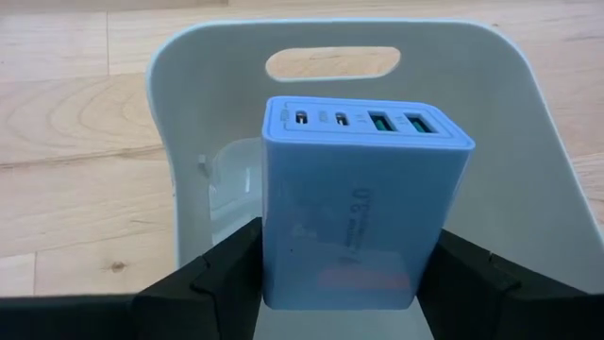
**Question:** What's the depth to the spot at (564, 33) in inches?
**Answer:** 9.7

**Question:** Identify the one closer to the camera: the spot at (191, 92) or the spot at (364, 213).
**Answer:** spot at (364, 213)

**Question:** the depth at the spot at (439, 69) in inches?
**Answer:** 5.4

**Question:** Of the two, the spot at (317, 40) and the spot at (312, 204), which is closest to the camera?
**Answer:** spot at (312, 204)

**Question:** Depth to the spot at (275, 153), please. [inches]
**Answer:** 2.5

